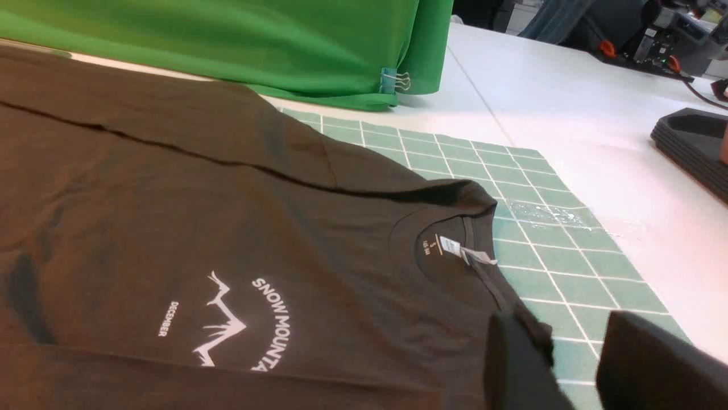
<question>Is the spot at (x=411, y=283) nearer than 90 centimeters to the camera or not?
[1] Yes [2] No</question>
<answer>[1] Yes</answer>
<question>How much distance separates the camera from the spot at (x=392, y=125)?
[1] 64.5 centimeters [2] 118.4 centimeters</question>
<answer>[1] 64.5 centimeters</answer>
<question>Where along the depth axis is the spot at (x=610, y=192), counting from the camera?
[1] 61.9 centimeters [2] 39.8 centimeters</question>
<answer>[1] 61.9 centimeters</answer>
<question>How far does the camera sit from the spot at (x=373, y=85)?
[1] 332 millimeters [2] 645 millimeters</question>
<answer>[2] 645 millimeters</answer>
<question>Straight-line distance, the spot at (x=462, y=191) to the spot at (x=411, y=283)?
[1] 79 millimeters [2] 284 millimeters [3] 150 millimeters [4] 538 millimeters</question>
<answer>[3] 150 millimeters</answer>
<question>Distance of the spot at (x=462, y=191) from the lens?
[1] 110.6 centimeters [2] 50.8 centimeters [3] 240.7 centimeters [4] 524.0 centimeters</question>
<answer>[2] 50.8 centimeters</answer>
